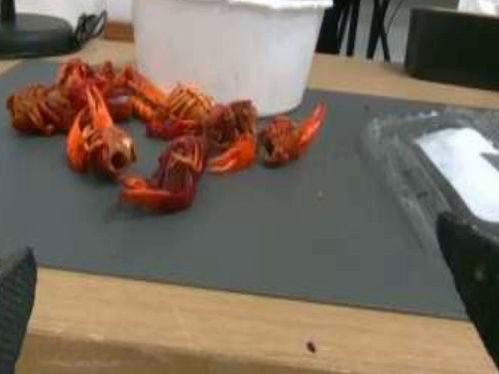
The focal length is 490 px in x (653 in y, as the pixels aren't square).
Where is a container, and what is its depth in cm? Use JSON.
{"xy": [234, 37], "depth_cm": 44.5}
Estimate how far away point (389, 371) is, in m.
0.22
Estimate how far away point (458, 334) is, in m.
0.24
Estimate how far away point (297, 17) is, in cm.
45.4
